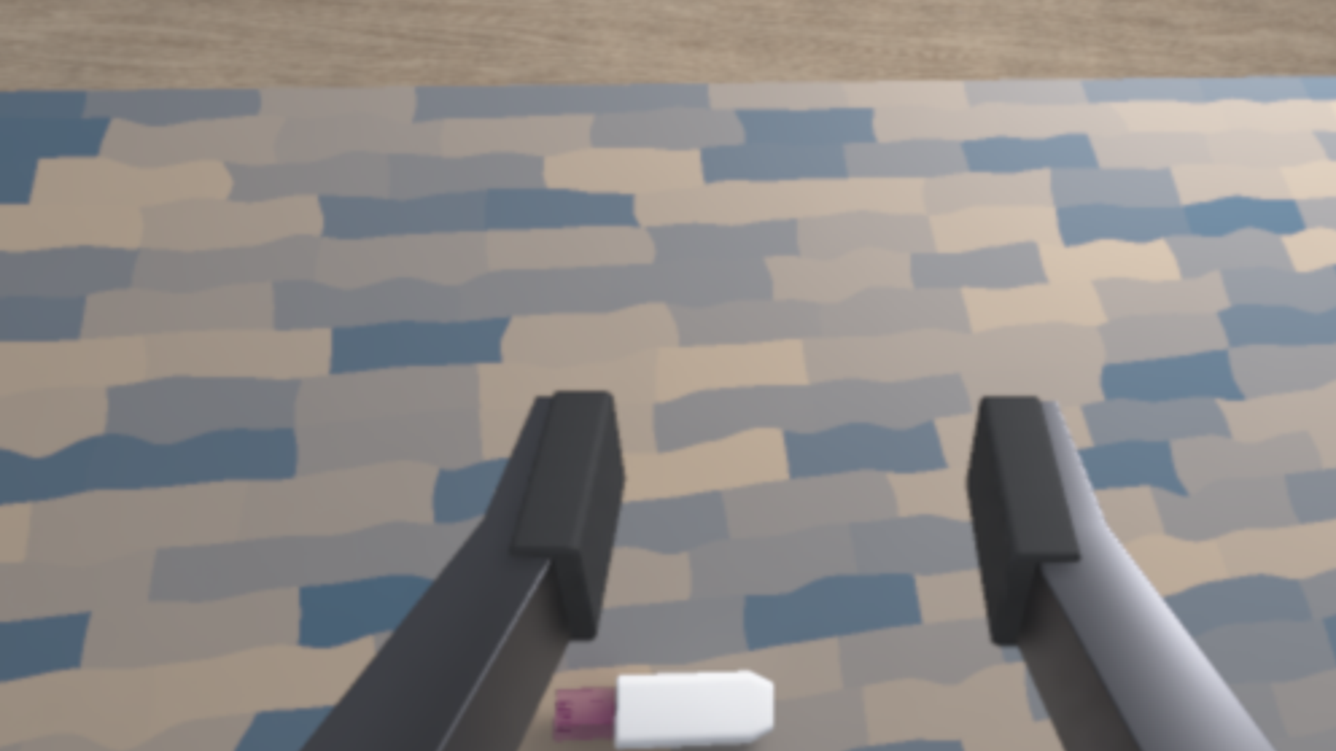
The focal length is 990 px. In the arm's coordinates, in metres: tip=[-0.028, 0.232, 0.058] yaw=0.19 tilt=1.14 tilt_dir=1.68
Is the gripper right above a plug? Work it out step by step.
Plug: at (669, 711)
Spot straight below the gripper: (703, 594)
Offset right in the picture ≈ -0.008 m
Offset up in the picture ≈ -0.031 m
Picture right, in the arm's axes = (cos(yaw), sin(yaw)) = (cos(0.19), sin(0.19)) = (0.982, 0.189)
Picture up, in the arm's axes = (-sin(yaw), cos(yaw)) = (-0.189, 0.982)
Move = offset right × picture right + offset up × picture up = -0.008 × (0.982, 0.189) + (-0.031) × (-0.189, 0.982) = (-0.002, -0.032) m
New position = tip + move = (-0.028, 0.232) + (-0.002, -0.032) = (-0.030, 0.200) m
Distance to move = √((-0.002)² + (-0.032)²) = 0.032 m
Lined up (within 0.02 m)? 0.032 ≥ 0.02, so no
